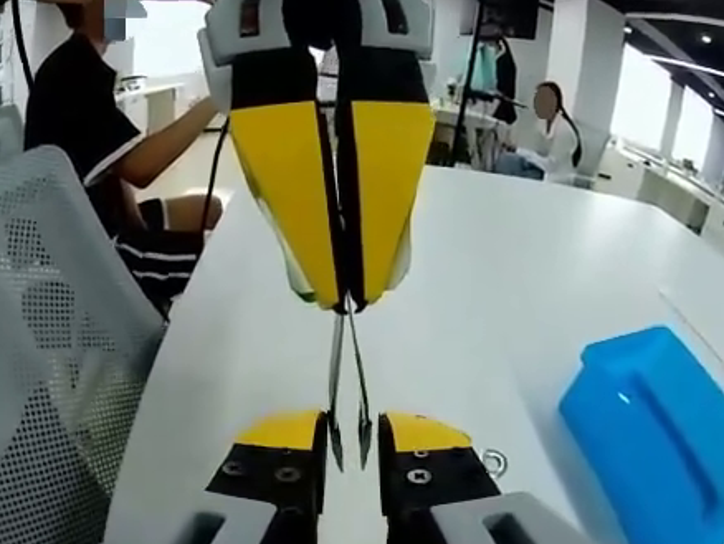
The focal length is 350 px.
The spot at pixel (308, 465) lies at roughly 76 mm from the camera.
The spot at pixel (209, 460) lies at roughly 155 mm from the camera.
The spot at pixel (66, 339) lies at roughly 156 mm from the camera.
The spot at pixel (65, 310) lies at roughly 158 mm from the camera.
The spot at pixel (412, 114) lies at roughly 80 mm from the camera.
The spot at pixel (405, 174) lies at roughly 77 mm from the camera.
